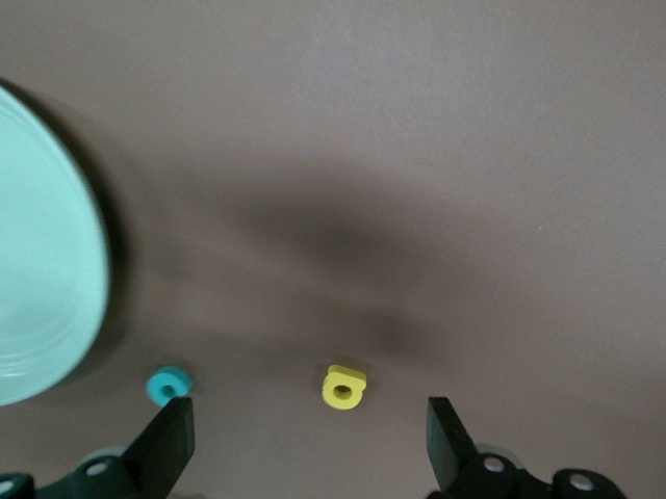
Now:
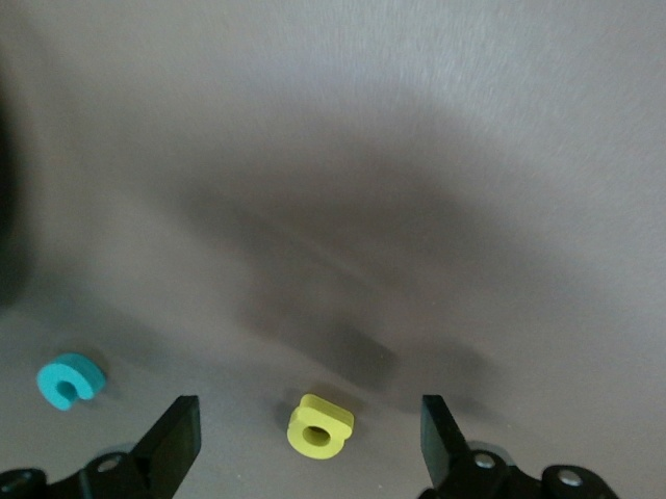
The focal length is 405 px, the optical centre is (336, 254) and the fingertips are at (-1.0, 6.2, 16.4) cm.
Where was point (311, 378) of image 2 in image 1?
[333, 354]
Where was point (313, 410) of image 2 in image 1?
[337, 373]
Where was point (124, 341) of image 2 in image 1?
[204, 350]
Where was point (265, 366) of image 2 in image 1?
[300, 349]
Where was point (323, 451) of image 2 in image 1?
[348, 403]
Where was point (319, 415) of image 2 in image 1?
[342, 376]
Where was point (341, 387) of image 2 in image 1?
[355, 356]
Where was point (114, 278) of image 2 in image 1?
[194, 306]
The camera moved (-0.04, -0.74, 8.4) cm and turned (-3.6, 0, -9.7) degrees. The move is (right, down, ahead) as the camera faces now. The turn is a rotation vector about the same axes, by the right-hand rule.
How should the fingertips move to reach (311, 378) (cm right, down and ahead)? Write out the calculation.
In image 1: (333, 354)
Lens distortion: small
Corrected for the turn = (333, 354) rotated by (3.6, 0, 9.7) degrees = (319, 326)
Parallax in y = 326 − 378 = -52 px
Pixels from centre = 326 − 254 = 72 px
Depth = (focal length × move down − pixels from centre × move ahead) / parallax = (405 × (-0.74) − 72 × 8.4) / (-52) = (-299.7 − 604.8) / (-52) = -904.5 / (-52) = 17.4 cm
Right of the camera = (x − centre x) × depth / focal length = (311 − 336) × 17.4 / 405 = -1.1 cm
Down from the camera = (y − centre y) × depth / focal length = (378 − 254) × 17.4 / 405 = 5.3 cm
From the fingertips = (right, down, depth) − fingertips = (-1.1, 5.3, 17.4) − (-1.0, 6.2, 16.4) = (-0.1, -0.9, 1.0) cm
Is that point where the fingertips would close? maybe
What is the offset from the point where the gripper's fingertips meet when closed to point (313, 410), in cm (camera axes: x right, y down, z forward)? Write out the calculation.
In image 1: (337, 373)
Lens distortion: small
Corrected for the turn = (337, 373) rotated by (3.6, 0, 9.7) degrees = (319, 344)
Parallax in y = 344 − 410 = -66 px
Pixels from centre = 344 − 254 = 90 px
Depth = (focal length × move down − pixels from centre × move ahead) / parallax = (405 × (-0.74) − 90 × 8.4) / (-66) = (-299.7 − 756) / (-66) = -1055.7 / (-66) = 16.0 cm
Right of the camera = (x − centre x) × depth / focal length = (313 − 336) × 16.0 / 405 = -0.9 cm
Down from the camera = (y − centre y) × depth / focal length = (410 − 254) × 16.0 / 405 = 6.2 cm
From the fingertips = (right, down, depth) − fingertips = (-0.9, 6.2, 16.0) − (-1.0, 6.2, 16.4) = (0.1, 0.0, -0.4) cm
Is that point where the fingertips would close? yes
